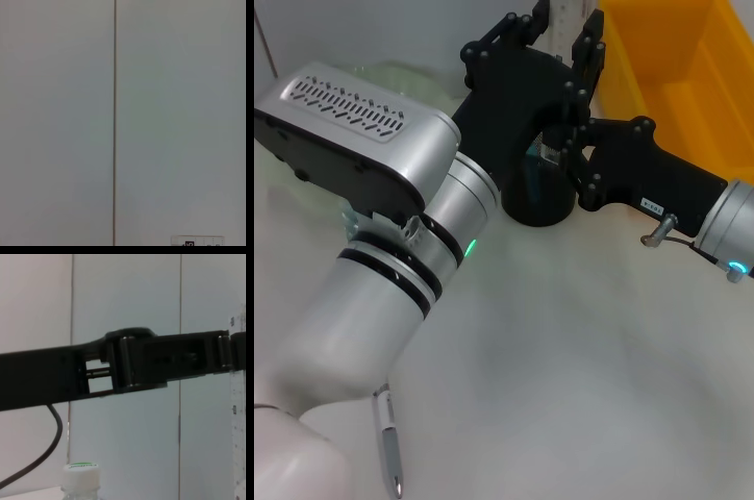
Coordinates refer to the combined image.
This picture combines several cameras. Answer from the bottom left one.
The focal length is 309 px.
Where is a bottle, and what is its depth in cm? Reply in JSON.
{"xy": [80, 479], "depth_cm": 25.8}
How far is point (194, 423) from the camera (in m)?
0.51
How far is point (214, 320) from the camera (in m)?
0.49
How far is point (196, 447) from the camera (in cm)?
51.0
